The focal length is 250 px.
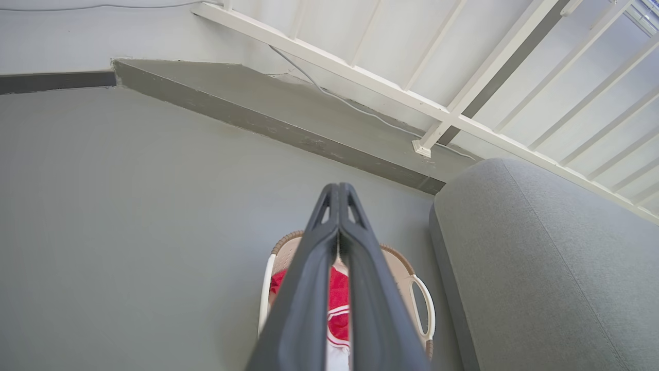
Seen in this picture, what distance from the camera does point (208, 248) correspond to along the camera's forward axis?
499 mm

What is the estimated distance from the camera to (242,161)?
684mm

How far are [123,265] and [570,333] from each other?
2.368ft

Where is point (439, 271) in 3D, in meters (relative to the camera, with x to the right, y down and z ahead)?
(0.311, 0.267, 0.694)

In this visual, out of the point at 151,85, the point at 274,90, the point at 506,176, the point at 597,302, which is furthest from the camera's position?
the point at 274,90

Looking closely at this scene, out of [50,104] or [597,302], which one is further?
[50,104]

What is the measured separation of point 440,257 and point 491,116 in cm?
73.4

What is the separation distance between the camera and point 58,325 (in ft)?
1.100

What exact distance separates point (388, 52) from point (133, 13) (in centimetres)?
72.6

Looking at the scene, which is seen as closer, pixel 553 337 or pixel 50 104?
pixel 553 337

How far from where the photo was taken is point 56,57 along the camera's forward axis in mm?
553

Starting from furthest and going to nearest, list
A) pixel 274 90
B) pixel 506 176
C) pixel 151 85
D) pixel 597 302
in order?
pixel 274 90 → pixel 151 85 → pixel 506 176 → pixel 597 302

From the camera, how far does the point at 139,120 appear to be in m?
0.636

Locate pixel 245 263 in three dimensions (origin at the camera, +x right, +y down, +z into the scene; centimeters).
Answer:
(-16.8, 17.7, 50.9)

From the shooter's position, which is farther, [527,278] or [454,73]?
[454,73]

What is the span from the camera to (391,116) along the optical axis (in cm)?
108.5

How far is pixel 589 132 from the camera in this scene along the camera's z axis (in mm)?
899

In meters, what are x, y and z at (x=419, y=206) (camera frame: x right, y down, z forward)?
(0.313, 0.102, 0.860)

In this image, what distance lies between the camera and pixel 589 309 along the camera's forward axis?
1.130 feet

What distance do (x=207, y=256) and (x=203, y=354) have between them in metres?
0.167

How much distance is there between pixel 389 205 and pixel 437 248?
0.193 m

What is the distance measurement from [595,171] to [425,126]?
72.9cm

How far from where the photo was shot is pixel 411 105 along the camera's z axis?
832 millimetres
